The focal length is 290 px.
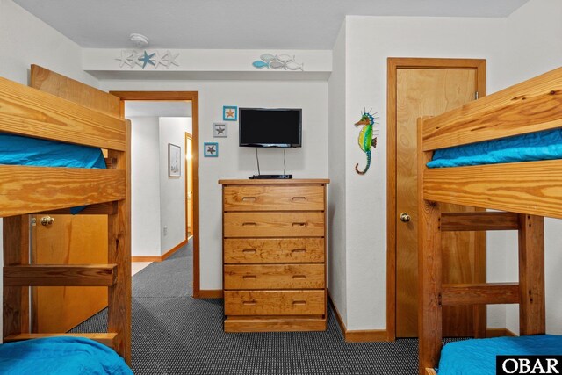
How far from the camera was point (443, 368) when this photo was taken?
3.49 ft

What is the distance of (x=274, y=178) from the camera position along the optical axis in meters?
2.27

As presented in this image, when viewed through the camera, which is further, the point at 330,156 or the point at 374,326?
the point at 330,156

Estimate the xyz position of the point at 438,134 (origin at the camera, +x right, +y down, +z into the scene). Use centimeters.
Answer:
(61, -20, 113)

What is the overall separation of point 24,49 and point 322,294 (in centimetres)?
267

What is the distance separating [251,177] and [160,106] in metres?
2.11

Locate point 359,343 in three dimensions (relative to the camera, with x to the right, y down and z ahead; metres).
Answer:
(0.54, 1.08, 2.03)

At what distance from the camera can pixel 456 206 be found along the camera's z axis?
6.85 feet

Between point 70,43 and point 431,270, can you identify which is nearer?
point 431,270

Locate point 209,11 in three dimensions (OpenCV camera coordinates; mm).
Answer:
(-496, -1217, 2035)

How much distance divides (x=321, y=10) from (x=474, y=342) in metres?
2.06

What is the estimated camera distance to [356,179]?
207cm

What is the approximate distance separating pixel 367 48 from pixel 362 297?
174 cm

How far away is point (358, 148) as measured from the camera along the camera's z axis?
2064 millimetres

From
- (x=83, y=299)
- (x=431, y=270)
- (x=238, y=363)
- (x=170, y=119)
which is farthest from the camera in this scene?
(x=170, y=119)

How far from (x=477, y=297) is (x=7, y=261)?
2.06 metres

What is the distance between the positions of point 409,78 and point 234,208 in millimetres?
1545

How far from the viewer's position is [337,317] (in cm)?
233

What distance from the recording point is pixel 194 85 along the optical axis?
111 inches

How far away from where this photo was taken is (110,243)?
133 centimetres

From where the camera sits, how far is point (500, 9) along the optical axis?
198 centimetres

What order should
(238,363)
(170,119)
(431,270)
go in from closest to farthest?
(431,270)
(238,363)
(170,119)

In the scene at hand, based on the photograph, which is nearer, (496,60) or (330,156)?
(496,60)
